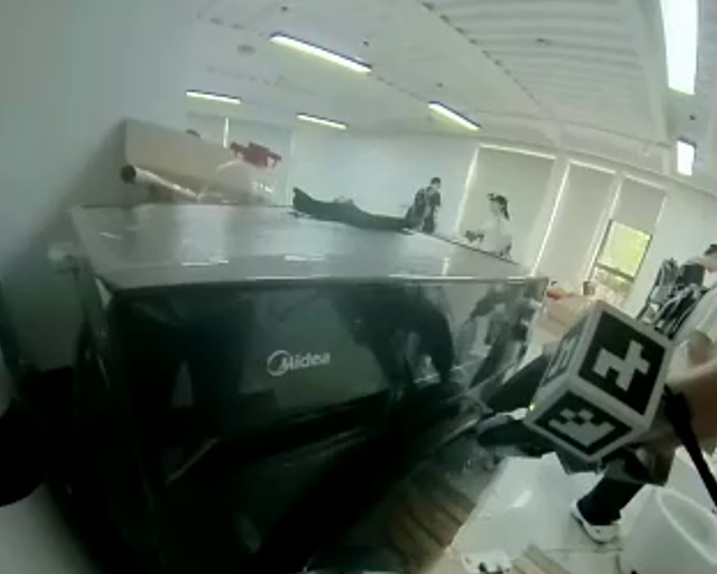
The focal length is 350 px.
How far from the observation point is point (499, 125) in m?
5.192

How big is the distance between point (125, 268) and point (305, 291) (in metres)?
0.104

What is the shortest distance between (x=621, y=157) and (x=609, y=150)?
0.772 feet

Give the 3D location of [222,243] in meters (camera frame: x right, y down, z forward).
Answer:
(-0.109, -0.039, 0.279)

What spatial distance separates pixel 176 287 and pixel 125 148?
1.365m

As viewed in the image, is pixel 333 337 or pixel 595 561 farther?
pixel 595 561

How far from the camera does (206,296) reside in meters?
0.169

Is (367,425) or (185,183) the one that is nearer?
(367,425)

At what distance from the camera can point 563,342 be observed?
23.5cm

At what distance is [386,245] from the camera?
0.417 meters

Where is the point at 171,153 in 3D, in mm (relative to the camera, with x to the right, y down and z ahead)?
(-712, -563, 1306)

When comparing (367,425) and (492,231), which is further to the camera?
(492,231)

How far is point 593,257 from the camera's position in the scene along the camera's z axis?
16.156 ft

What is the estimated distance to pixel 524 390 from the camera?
330 millimetres

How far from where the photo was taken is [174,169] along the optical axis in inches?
50.22

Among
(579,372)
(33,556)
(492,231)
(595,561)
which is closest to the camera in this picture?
(579,372)

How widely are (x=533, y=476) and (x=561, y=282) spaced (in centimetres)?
418.1

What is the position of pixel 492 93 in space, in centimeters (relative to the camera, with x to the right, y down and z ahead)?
(164.6, -250.0, 429.6)

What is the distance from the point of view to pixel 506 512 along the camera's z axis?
4.412ft

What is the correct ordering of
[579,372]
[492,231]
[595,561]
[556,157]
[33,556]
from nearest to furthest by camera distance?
1. [579,372]
2. [33,556]
3. [595,561]
4. [492,231]
5. [556,157]

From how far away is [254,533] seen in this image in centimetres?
23.2

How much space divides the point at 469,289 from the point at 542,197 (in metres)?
5.862

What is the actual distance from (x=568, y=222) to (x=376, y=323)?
232.60 inches
